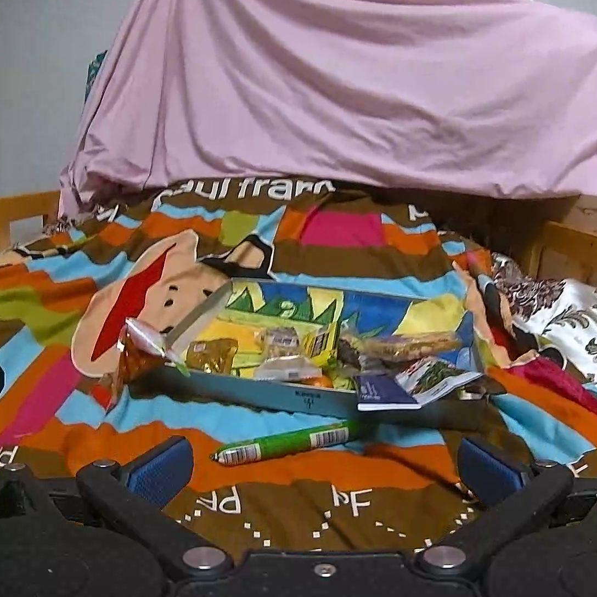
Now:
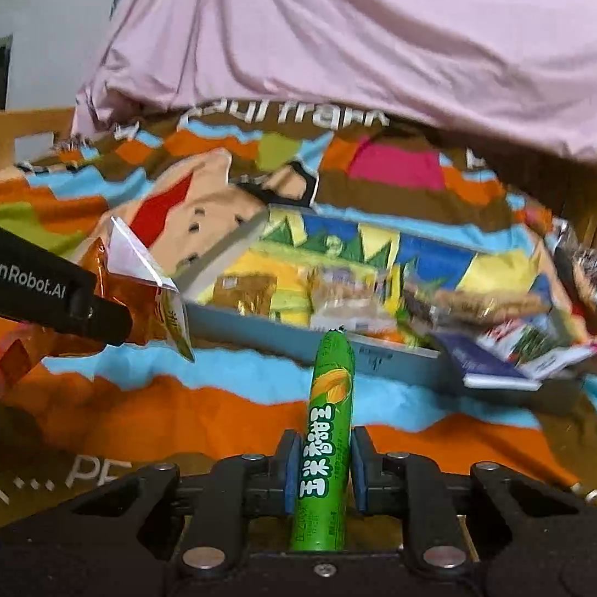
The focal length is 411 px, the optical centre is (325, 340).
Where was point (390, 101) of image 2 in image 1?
[336, 168]
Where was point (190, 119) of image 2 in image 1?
[162, 200]
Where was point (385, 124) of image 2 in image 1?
[332, 191]
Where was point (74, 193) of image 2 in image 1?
[67, 276]
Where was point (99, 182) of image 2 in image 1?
[88, 265]
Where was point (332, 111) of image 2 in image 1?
[285, 184]
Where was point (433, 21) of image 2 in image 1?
[370, 87]
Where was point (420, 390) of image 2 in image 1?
[347, 422]
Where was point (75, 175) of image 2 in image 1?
[67, 259]
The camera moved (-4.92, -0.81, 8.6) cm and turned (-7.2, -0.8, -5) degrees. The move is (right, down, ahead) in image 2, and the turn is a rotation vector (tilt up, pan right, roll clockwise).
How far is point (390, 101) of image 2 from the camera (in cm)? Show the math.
Same point in image 1: (336, 168)
Lens distortion: too large to triangulate
Depth by eye ≈ 64.4 cm
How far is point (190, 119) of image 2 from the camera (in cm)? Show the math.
Same point in image 1: (162, 200)
Lens distortion: too large to triangulate
Depth by eye ≈ 62.5 cm
